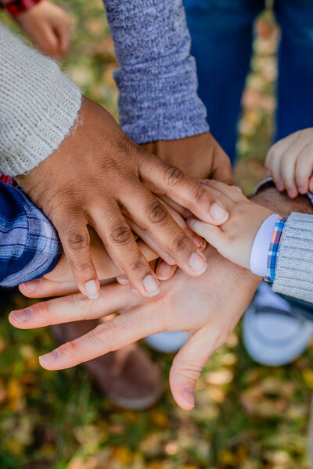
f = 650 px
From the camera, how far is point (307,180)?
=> approx. 66.8 centimetres
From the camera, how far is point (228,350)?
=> approx. 94.4 centimetres
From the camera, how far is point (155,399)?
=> approx. 89.9 centimetres
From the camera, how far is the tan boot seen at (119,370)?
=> approx. 90.4 centimetres
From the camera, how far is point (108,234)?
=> approx. 59.1 centimetres
